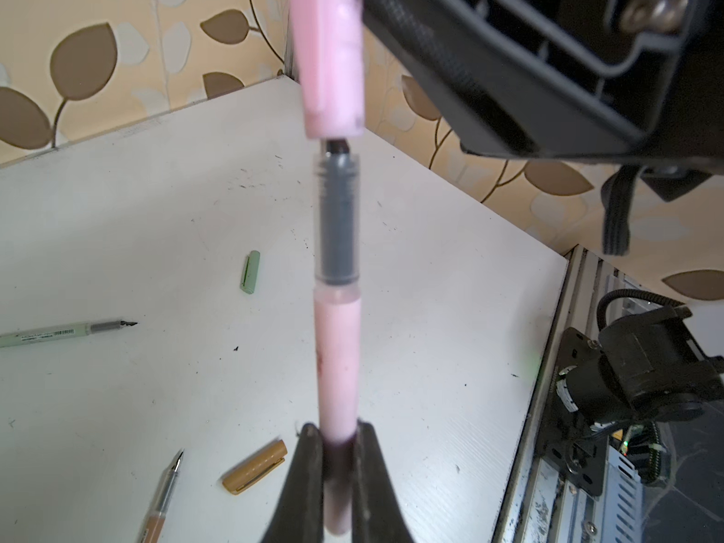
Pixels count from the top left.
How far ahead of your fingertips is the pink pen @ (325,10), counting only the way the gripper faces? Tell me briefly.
0.5 centimeters from the fingertips.
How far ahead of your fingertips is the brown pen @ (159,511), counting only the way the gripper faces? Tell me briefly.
7.5 centimeters from the fingertips.
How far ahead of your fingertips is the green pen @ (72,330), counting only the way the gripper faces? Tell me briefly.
18.6 centimeters from the fingertips.
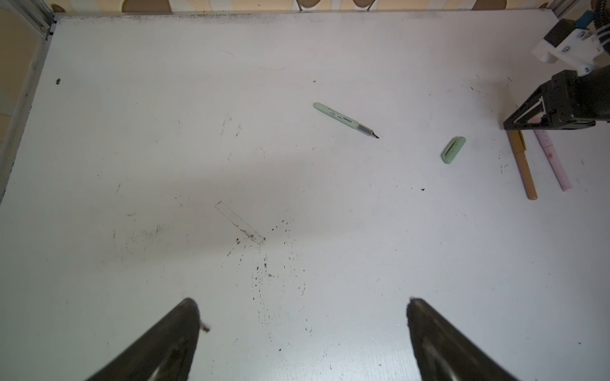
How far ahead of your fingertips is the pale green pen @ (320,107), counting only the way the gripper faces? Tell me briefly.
32.7 centimeters from the fingertips.
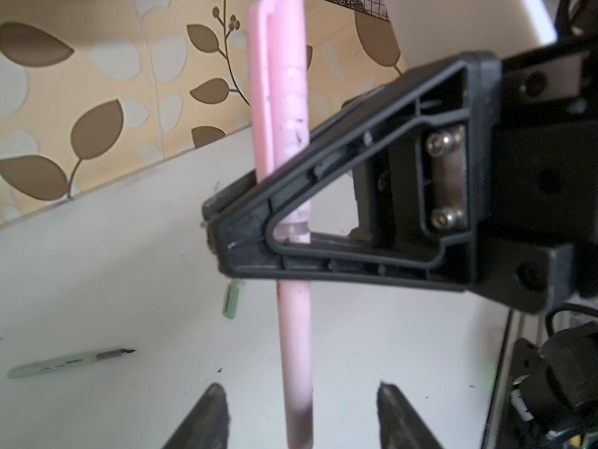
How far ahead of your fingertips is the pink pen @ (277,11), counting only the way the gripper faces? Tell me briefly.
2.6 centimeters from the fingertips.
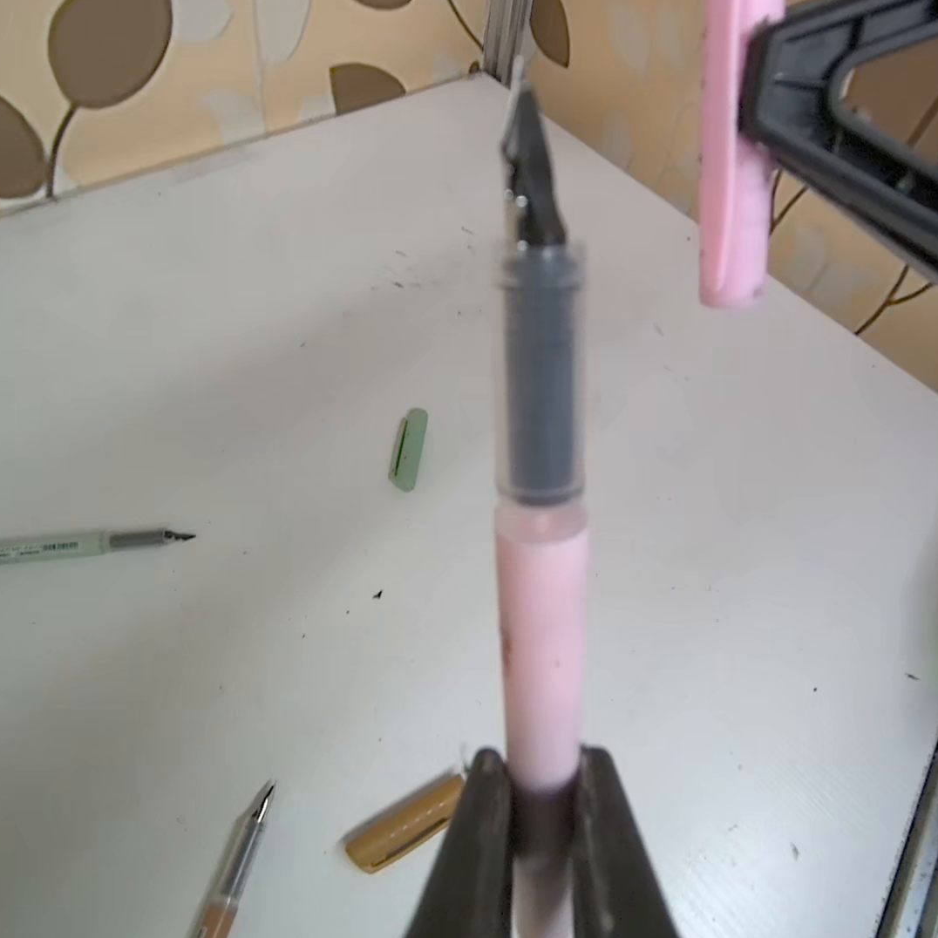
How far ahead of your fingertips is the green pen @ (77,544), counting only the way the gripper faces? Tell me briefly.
19.1 centimeters from the fingertips.
